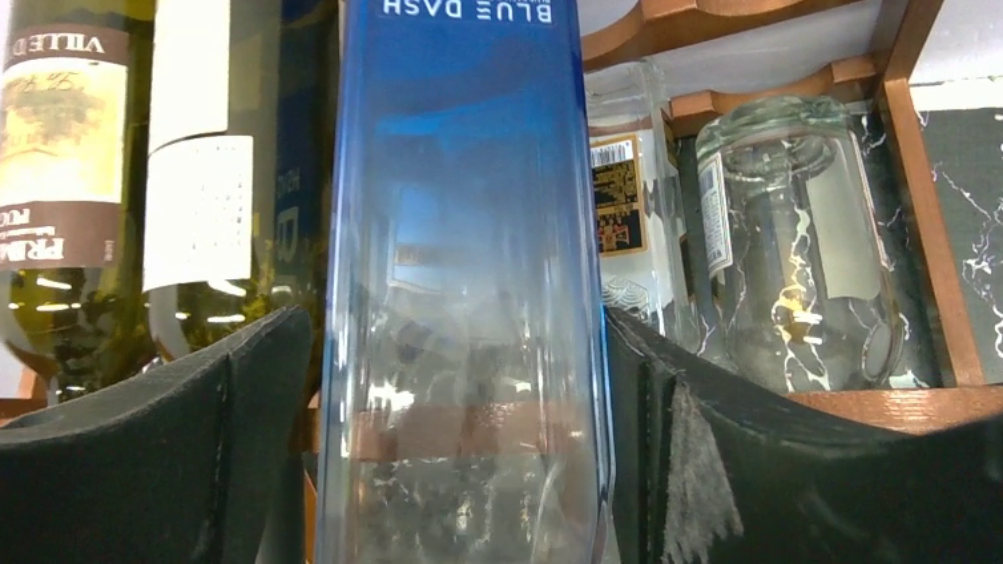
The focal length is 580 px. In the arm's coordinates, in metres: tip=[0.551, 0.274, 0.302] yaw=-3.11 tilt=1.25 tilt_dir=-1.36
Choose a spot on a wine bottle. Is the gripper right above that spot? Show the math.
Wine bottle: pixel (64, 305)
Spot straight below the gripper: (448, 318)
Error right in the image ~ -0.164 m
Error up in the image ~ 0.020 m
Image right, in the arm's axes = (cos(yaw), sin(yaw)) = (cos(-3.11), sin(-3.11)) = (-1.000, -0.032)
Image up, in the arm's axes = (-sin(yaw), cos(yaw)) = (0.032, -1.000)
Move = error right * image right + error up * image up = -0.164 * (-1.000, -0.032) + 0.020 * (0.032, -1.000) = (0.165, -0.015) m
New position = tip + move = (0.551, 0.274) + (0.165, -0.015) = (0.716, 0.259) m
Length of the move = sqrt(0.165**2 + (-0.015)**2) = 0.166 m
Lined up (within 0.02 m)? 0.166 >= 0.02, so no
